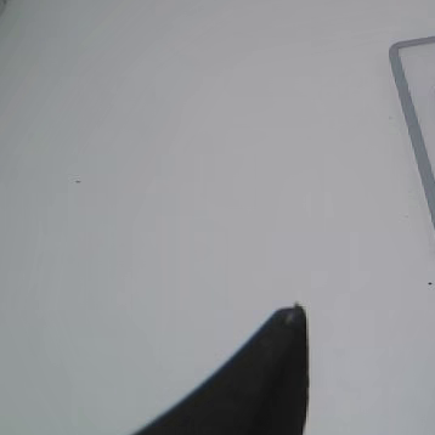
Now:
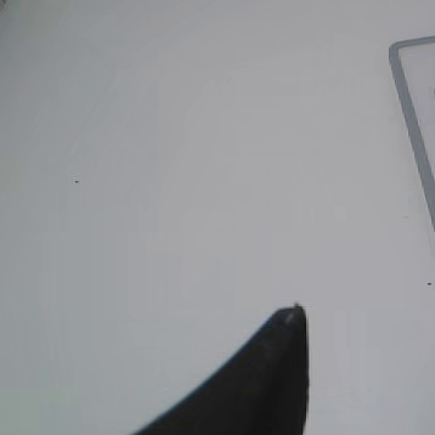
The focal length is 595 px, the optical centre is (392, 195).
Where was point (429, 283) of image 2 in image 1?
[430, 283]
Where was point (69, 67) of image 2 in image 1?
[70, 67]
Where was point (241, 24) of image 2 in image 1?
[241, 25]
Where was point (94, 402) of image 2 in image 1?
[94, 402]
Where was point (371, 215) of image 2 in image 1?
[371, 215]
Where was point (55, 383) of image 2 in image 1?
[55, 383]
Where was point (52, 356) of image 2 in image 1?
[53, 356]
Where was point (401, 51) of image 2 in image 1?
[401, 51]
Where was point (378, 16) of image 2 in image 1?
[378, 16]
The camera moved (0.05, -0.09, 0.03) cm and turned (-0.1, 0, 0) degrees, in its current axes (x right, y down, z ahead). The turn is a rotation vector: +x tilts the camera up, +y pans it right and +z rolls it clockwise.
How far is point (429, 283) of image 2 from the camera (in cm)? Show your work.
Match in image 1: (430, 283)
Lens distortion: small
Corrected for the turn = (430, 283) rotated by (0.1, 0, 0) degrees = (430, 282)
Parallax in x = 430 - 429 = 1 px, too small to triangulate
Estimated depth ≈ 37.9 cm
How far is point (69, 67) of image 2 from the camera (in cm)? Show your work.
Match in image 1: (70, 67)
Lens distortion: too large to triangulate
Estimated depth ≈ 54.1 cm
